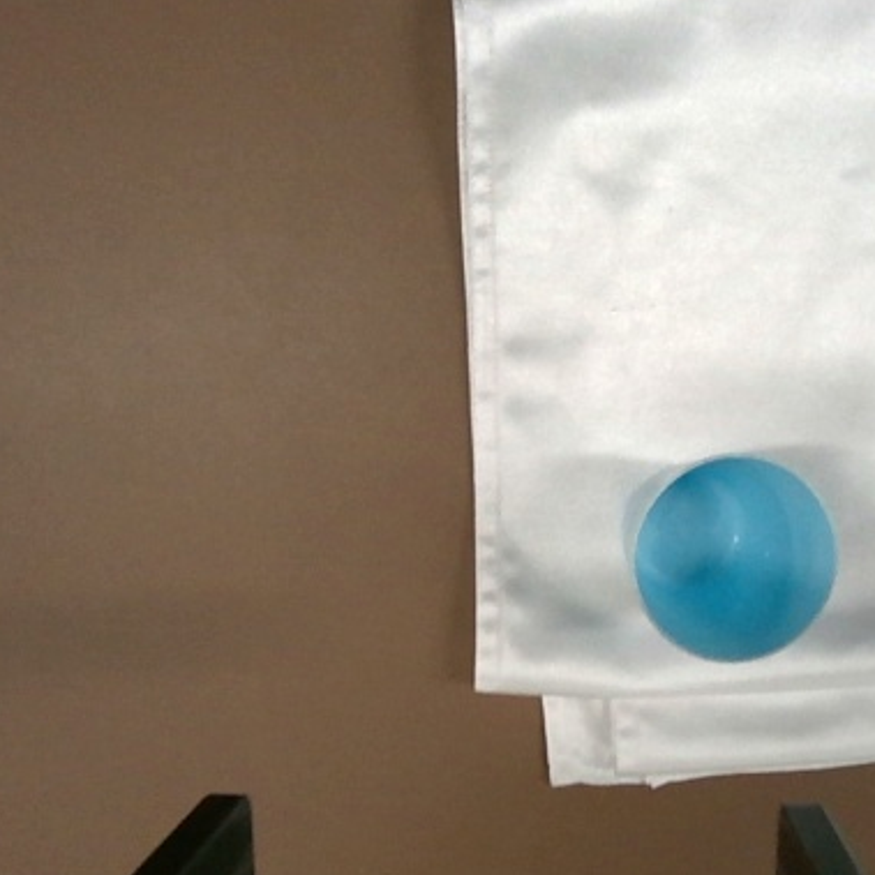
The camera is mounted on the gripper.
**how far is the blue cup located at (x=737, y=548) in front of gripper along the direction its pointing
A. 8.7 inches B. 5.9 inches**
A

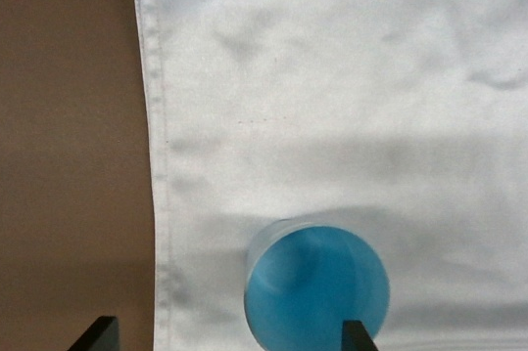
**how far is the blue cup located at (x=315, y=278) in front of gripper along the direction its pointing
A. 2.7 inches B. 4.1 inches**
B

